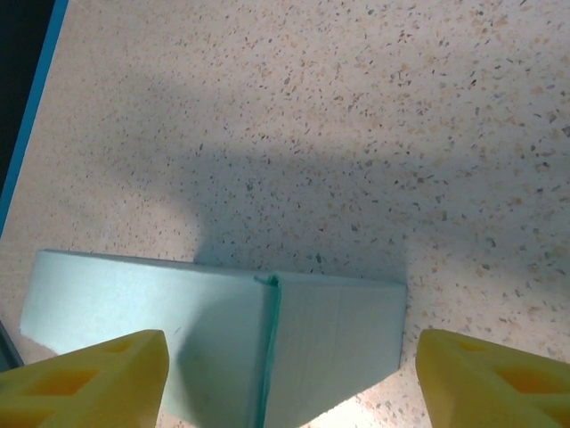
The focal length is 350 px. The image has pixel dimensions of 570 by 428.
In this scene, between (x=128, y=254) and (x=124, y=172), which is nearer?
(x=128, y=254)

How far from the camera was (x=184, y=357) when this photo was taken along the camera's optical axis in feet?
0.316

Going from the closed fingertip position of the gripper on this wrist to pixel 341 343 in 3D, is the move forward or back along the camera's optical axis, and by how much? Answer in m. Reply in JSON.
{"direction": "forward", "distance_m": 0.018}

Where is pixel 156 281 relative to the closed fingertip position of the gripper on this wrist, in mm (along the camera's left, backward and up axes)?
(43, -18, 14)

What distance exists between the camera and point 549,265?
0.134m

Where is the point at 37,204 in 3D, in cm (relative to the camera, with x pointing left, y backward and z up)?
(32.5, -45.1, 1.7)

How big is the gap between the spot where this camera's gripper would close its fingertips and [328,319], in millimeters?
15

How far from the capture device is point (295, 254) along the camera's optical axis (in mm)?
204

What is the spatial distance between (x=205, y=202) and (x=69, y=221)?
227 millimetres

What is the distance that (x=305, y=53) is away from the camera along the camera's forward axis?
0.222m

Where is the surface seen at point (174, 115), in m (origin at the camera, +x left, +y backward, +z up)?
(0.096, -0.298, 0.088)

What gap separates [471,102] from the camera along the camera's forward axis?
16.0 cm

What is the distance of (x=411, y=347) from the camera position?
6.27 inches

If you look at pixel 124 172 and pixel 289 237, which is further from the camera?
pixel 124 172

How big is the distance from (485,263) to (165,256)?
0.222m

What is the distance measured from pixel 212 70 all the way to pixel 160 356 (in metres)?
0.242

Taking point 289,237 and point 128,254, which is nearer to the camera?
point 289,237

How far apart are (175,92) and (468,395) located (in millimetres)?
304

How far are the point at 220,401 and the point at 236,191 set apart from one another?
16.8cm

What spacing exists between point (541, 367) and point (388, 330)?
0.078m

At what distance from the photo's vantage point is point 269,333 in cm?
8.4

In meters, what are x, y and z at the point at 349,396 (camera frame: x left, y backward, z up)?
(-0.022, -0.119, -0.061)

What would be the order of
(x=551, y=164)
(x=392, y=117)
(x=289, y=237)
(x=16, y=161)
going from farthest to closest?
1. (x=16, y=161)
2. (x=289, y=237)
3. (x=392, y=117)
4. (x=551, y=164)

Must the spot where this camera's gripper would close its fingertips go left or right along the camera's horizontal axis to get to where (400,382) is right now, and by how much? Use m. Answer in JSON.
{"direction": "right", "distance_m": 0.051}

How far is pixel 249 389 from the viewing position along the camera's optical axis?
0.081m

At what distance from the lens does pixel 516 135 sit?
0.147 meters

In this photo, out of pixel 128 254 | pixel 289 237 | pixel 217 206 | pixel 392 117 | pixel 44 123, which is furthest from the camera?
pixel 44 123
